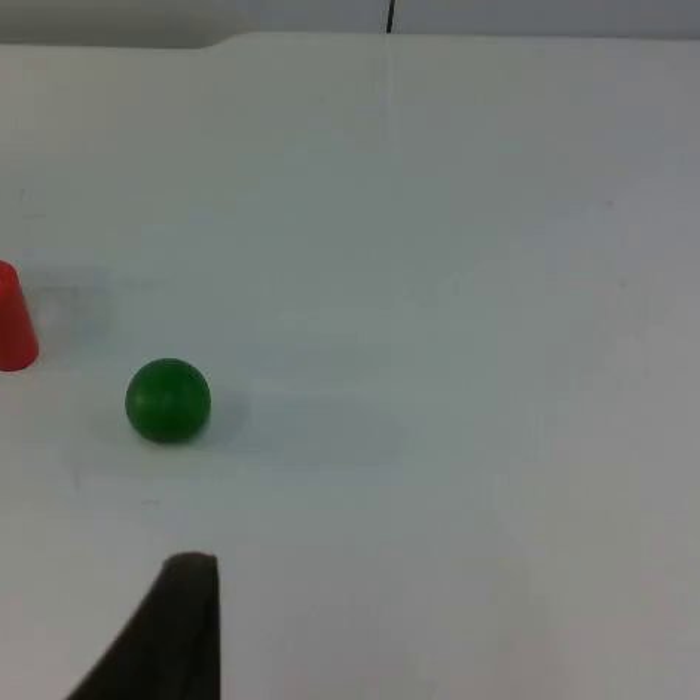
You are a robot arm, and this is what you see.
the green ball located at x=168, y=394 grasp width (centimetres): 4
